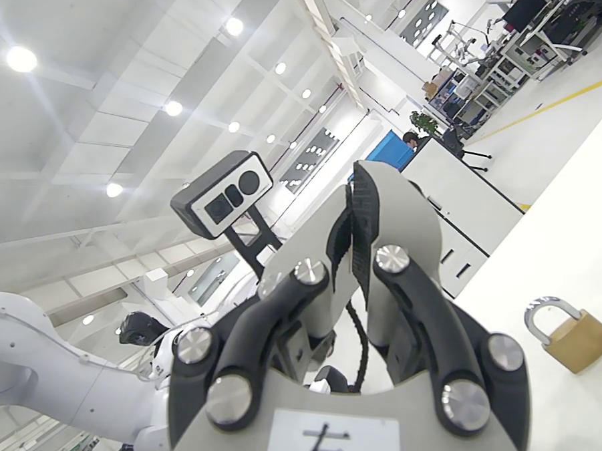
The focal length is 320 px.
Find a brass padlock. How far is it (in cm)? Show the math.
Pixel: (579, 343)
Endpoints: (530, 302), (599, 357)
Apparent span = √((599 - 530)² + (357 - 302)²) = 88 px
Actual span ≈ 6.4 cm
Distance = focal length · actual span / apparent span = 320 · 6.4 / 88 = 23.3 cm
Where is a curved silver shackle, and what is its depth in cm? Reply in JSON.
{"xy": [537, 303], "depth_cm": 24.4}
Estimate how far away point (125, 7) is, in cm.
325.7
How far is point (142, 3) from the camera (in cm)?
335.9
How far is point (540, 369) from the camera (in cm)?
27.3
